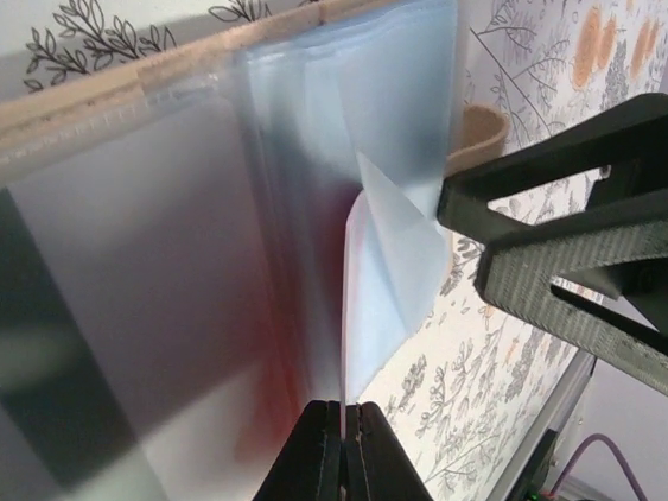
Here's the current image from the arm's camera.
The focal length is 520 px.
the spot at <462, 115> camera distance: 15.9 cm
camera depth of the spot at <57, 343>: 7.9 cm
est. distance the spot at <57, 343> to the spot at <624, 241>: 11.1 cm
camera range to the spot at <571, 62>: 24.9 cm
distance between the spot at <666, 494> and the spot at <571, 62>: 69.9 cm
distance from camera to the spot at <597, 427>: 72.6 cm
